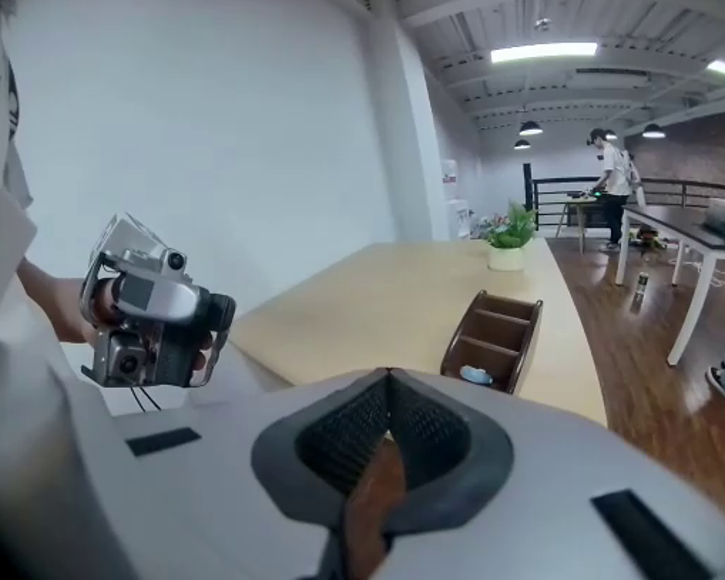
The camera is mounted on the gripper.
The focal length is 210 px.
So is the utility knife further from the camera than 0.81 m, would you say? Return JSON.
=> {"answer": null}
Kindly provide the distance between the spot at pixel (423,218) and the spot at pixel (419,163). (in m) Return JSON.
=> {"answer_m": 0.431}
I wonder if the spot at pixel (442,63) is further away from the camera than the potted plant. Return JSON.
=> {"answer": true}
